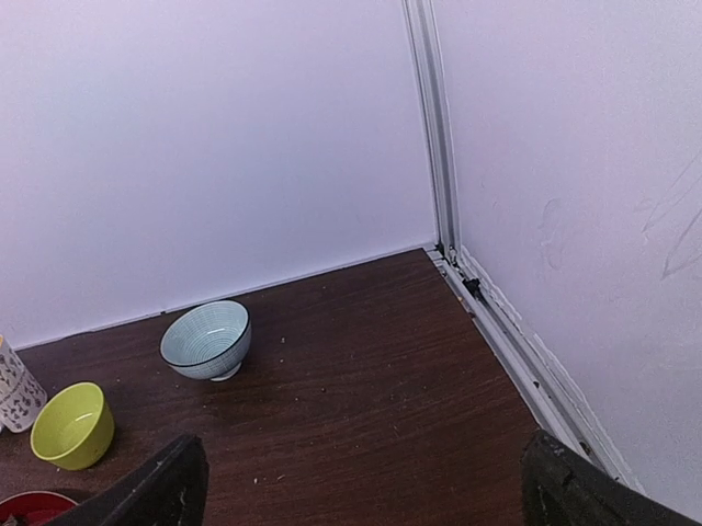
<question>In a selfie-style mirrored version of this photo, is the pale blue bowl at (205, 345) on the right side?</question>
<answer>yes</answer>
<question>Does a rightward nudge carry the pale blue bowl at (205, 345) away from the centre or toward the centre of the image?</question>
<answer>toward the centre</answer>
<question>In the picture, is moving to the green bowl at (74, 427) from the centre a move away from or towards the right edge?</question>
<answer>away from</answer>
